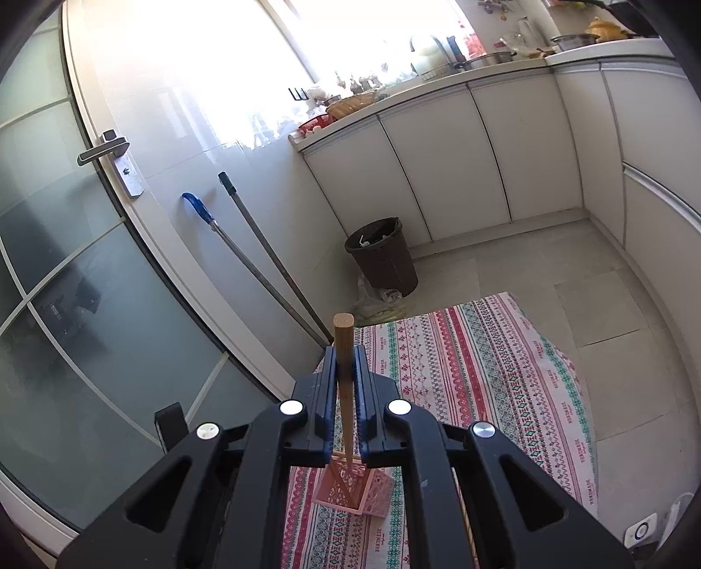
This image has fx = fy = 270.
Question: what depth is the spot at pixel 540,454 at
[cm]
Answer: about 25.5 centimetres

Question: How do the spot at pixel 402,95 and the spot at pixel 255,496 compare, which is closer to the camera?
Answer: the spot at pixel 255,496

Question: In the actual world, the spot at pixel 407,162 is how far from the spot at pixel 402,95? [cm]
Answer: about 29.6 centimetres

